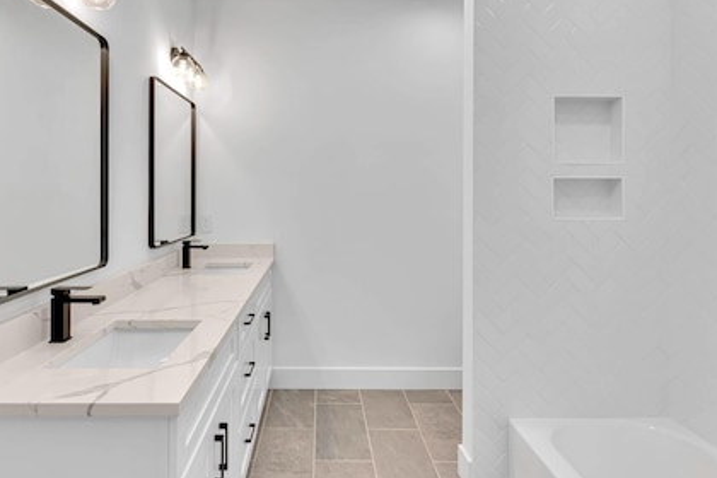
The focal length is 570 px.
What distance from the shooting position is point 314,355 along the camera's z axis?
12.8 feet

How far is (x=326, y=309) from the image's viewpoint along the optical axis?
3.88 meters

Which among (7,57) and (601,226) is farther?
(601,226)

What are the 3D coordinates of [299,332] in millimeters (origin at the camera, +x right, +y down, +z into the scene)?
(-409, 630, 3871)

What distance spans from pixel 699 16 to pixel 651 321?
132 centimetres

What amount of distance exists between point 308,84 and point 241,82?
449 mm

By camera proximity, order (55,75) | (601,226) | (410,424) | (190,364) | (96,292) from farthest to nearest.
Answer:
(410,424)
(601,226)
(96,292)
(55,75)
(190,364)

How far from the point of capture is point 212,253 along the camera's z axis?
147 inches

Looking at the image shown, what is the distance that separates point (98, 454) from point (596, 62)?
8.07ft

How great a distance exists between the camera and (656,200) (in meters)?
2.63

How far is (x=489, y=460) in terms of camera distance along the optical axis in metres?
2.63

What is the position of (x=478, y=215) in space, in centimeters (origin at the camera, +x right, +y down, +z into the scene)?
(53, -10, 257)

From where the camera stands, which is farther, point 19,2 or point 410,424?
point 410,424

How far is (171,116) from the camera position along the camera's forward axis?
3.10 meters

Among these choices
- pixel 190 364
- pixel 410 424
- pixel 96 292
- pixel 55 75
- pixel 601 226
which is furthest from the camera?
pixel 410 424

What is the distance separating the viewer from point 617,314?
2655mm

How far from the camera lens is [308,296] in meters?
3.86

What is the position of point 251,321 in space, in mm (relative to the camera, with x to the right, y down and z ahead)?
(-521, 399, 2733)

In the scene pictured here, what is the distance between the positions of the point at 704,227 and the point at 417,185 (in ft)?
5.82

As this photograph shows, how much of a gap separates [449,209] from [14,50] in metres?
2.90

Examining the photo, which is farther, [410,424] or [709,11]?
[410,424]

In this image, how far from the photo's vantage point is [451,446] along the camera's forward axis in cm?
309

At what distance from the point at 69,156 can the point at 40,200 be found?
0.86 ft
